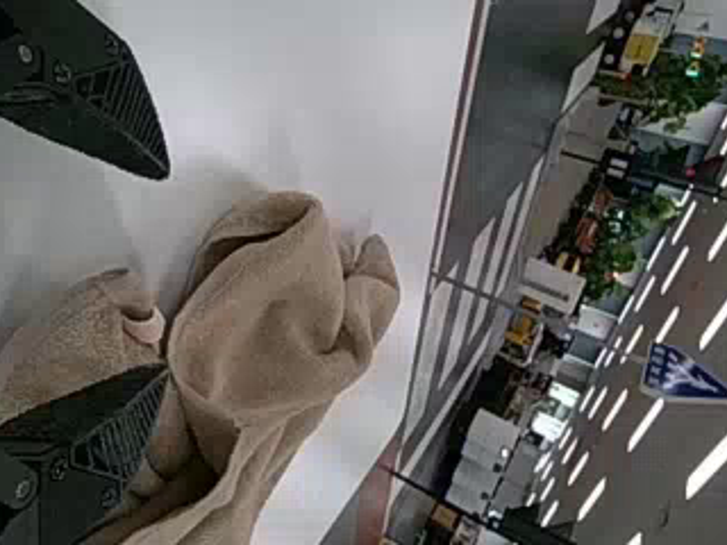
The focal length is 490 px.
The surface at (707, 466) appears at a camera distance of 4.75 metres.
Seen from the camera, the surface at (550, 69) lies further off than the surface at (71, 241) by about 4.61 metres.
From where the picture was taken, the surface at (410, 407) is about 5.09 metres away.
Between the surface at (196, 105) and the surface at (625, 191), the one closer to the camera is the surface at (196, 105).
Relative to the camera, the surface at (269, 78) sits at a depth of 0.35 metres.
The 3D distance between the surface at (625, 191) and the surface at (196, 105) comes to 14.14 metres.
